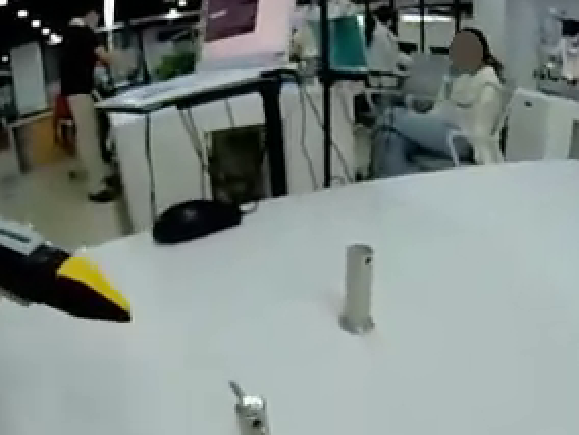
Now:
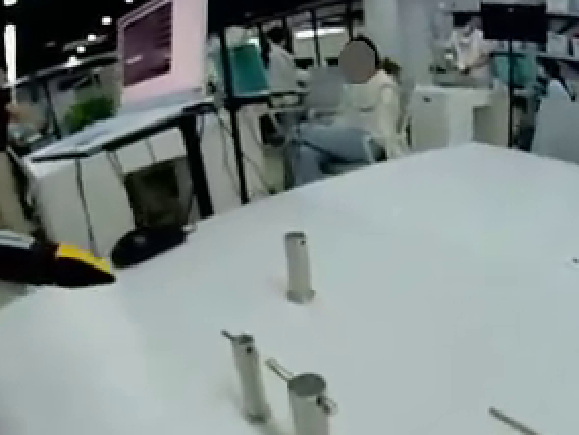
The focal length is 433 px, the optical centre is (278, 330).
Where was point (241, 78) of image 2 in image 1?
[339, 52]
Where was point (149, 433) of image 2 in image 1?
out of view
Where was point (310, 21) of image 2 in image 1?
[418, 6]
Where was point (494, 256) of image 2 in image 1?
out of view
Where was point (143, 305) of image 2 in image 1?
[172, 303]
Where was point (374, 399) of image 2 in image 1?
out of view
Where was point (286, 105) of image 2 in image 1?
[383, 86]
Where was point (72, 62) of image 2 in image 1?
[172, 14]
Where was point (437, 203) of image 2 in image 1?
[533, 227]
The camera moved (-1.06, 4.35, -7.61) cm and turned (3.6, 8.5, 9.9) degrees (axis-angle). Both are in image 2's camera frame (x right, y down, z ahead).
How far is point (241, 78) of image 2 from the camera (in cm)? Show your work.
In image 1: (339, 52)
Lens distortion: too large to triangulate
Estimated depth ≈ 173.6 cm
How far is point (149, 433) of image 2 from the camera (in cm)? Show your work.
In image 1: out of view, so can't triangulate
Estimated depth ≈ 28.6 cm
